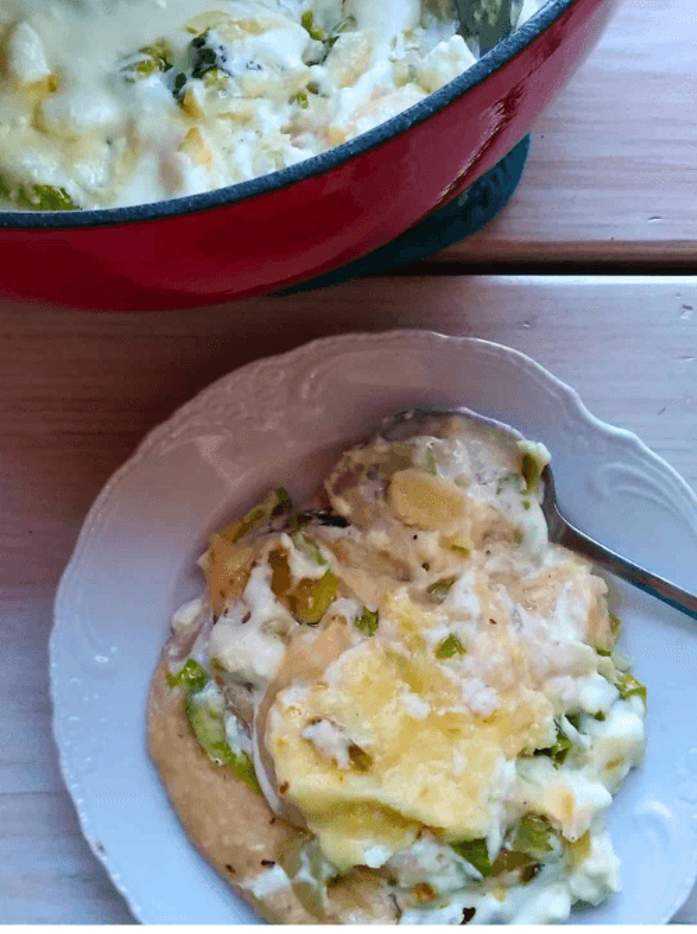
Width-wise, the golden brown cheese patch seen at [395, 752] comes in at 8.8 centimeters.
